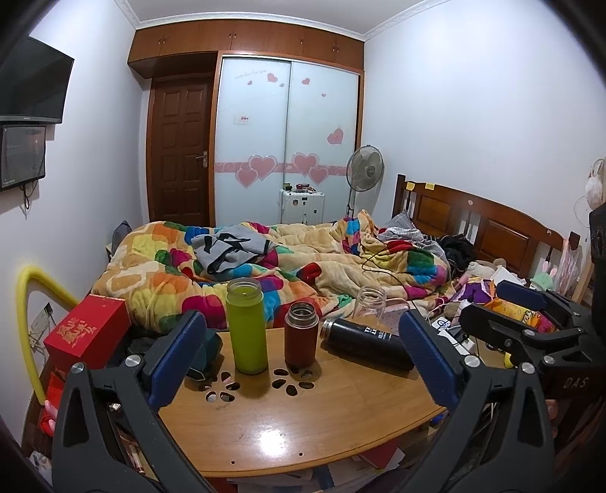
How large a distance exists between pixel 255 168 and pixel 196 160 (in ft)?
2.936

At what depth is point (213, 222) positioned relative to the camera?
2.246 metres

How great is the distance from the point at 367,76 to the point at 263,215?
1943 mm

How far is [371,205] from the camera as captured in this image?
2282mm

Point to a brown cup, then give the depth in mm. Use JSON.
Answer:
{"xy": [302, 335], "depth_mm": 378}

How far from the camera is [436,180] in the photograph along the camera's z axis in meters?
1.412

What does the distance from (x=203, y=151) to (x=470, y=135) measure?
266.3 cm

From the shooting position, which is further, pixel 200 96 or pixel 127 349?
pixel 200 96

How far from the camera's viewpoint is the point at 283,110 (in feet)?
6.699

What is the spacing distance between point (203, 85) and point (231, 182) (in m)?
1.382

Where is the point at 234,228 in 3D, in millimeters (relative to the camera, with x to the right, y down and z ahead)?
(-341, -81, 1125)

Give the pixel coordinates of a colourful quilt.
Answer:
[288, 266]

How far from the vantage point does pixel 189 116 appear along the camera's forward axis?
2.230m

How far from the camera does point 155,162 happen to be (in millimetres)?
2307

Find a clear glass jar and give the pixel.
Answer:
(369,303)

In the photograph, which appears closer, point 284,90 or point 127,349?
point 127,349

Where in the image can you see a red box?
[88,329]

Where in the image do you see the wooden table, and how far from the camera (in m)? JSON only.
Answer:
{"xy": [322, 429], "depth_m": 0.279}

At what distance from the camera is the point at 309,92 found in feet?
6.626

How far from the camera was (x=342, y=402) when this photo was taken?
0.332 meters

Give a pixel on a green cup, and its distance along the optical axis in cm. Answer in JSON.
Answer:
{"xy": [247, 325], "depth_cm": 34.6}

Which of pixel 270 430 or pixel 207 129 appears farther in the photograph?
pixel 207 129

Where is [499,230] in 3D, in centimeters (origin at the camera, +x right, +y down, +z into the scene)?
(108.6, -8.3, 94.4)
